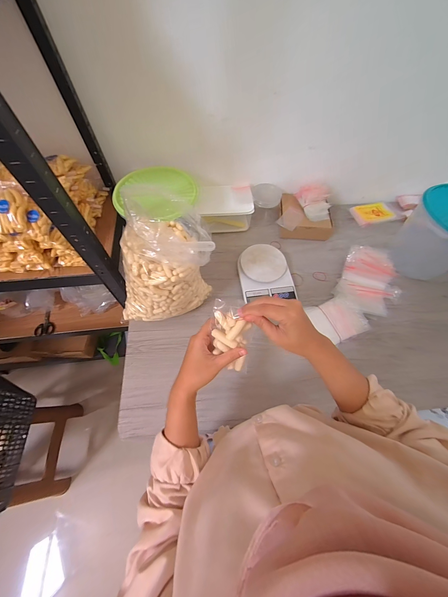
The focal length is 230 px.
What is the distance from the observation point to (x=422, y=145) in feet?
2.469

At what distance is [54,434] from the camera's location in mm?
1059

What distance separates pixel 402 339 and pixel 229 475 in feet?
2.049

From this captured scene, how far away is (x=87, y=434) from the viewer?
1.168 m

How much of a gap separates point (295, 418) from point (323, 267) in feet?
1.858

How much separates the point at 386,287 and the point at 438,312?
17.9 centimetres

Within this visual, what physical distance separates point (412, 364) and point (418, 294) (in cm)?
20.2

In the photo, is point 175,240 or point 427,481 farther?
point 175,240

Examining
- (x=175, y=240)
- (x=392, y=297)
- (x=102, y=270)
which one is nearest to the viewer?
(x=175, y=240)

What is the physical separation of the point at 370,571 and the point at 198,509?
0.196 meters

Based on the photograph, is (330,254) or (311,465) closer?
(311,465)

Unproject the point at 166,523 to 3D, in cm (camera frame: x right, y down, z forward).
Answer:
(-7.0, 27.6, 28.3)

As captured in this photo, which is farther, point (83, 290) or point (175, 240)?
point (83, 290)

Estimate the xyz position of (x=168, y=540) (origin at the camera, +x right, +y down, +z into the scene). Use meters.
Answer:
(-0.066, 0.285, 0.273)

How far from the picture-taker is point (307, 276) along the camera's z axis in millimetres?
705

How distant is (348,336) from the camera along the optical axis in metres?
0.599

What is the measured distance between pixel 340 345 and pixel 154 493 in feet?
1.653

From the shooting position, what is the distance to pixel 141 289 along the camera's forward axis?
490 millimetres

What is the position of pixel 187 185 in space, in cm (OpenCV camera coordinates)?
(-10.1, -31.2, 63.5)

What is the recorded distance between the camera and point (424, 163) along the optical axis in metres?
0.755

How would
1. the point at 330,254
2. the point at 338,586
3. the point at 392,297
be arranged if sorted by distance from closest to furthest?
the point at 338,586, the point at 392,297, the point at 330,254

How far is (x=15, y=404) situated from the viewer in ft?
2.201

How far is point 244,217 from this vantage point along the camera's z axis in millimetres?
773
